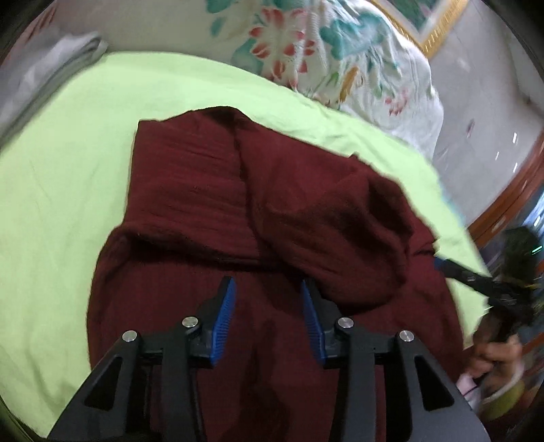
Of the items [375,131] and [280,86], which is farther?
[375,131]

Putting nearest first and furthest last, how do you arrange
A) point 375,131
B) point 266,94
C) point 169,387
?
point 169,387, point 266,94, point 375,131

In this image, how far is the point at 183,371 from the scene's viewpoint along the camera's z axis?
5.0 cm

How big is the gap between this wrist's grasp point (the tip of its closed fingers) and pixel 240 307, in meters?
0.029

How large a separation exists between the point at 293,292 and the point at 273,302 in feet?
0.063

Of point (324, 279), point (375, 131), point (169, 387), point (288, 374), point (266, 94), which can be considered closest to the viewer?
point (169, 387)

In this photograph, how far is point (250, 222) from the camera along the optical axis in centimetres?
17.4

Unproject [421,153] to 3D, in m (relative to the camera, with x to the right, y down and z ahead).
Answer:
(0.712, -0.346, 0.734)

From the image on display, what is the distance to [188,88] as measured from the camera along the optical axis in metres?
0.273

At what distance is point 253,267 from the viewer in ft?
0.520

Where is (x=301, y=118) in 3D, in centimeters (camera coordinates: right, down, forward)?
(6.9, -22.4, 38.5)

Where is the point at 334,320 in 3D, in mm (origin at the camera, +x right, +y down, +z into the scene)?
(27, 38, 77)

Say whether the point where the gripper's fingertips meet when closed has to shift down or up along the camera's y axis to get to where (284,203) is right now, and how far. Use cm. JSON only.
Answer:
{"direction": "up", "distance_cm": 5.5}

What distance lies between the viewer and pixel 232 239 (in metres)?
0.157

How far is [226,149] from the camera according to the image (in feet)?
0.715

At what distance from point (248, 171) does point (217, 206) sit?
2.12 inches

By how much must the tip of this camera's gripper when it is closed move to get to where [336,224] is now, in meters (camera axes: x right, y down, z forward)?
(0.050, -0.037, 0.017)

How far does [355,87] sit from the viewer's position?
47.2 centimetres

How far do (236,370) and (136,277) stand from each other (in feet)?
0.296

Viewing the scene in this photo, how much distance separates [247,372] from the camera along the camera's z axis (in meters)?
0.110

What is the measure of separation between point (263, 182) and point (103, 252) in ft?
0.474

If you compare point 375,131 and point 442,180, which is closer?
point 375,131

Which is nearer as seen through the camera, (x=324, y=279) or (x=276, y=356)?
(x=276, y=356)

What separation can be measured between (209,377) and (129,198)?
14.5 cm

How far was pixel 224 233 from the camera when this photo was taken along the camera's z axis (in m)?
0.158

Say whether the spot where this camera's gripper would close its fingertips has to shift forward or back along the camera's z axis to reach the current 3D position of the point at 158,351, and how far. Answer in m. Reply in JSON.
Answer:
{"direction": "back", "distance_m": 0.071}
